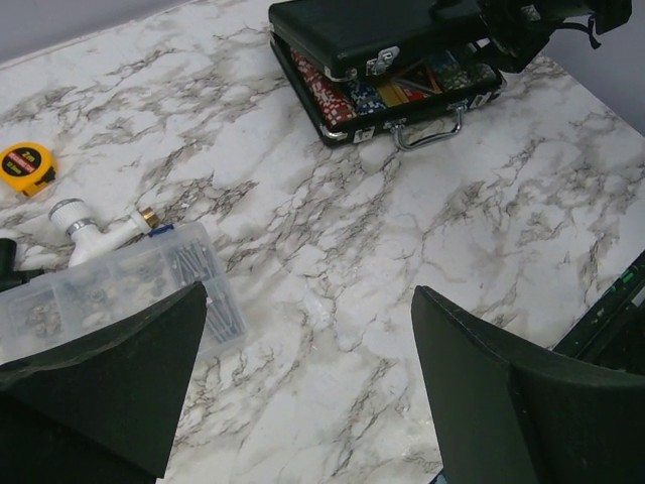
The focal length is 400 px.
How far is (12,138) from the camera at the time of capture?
0.47m

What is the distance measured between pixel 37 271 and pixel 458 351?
0.44 metres

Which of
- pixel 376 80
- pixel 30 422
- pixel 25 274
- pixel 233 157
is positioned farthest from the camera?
pixel 376 80

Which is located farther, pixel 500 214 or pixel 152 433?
pixel 500 214

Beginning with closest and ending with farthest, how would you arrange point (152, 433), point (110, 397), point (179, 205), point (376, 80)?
point (110, 397) < point (152, 433) < point (179, 205) < point (376, 80)

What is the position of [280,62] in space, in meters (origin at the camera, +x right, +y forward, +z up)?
(-0.064, 0.562, 0.264)

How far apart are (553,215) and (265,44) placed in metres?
0.48

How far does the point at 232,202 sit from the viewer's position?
1.572 feet

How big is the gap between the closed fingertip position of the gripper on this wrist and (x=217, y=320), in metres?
0.27

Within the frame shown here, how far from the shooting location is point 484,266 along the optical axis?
1.610 ft

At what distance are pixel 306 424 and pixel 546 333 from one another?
0.986ft

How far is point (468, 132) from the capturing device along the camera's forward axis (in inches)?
22.66

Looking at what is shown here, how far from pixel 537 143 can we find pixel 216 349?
0.54 m

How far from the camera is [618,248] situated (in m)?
0.53

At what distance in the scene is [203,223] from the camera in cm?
46.3

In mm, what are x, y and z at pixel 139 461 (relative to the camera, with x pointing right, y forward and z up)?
(-47, 98, -54)

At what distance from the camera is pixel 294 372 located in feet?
1.35

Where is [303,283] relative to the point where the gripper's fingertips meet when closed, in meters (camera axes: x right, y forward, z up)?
(-0.018, 0.301, -0.023)

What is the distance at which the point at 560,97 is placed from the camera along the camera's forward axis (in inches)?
24.94

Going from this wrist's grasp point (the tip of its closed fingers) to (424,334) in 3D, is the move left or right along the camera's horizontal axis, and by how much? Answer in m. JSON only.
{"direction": "right", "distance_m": 0.040}

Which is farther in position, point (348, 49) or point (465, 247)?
point (465, 247)

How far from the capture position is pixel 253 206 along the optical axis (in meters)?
0.48

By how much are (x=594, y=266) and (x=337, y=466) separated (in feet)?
1.35

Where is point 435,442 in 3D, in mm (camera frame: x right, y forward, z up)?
(113, 402, -200)

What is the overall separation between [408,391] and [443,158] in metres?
0.32

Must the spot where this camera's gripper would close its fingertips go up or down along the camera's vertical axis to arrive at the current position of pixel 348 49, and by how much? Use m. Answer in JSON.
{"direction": "up", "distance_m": 0.233}
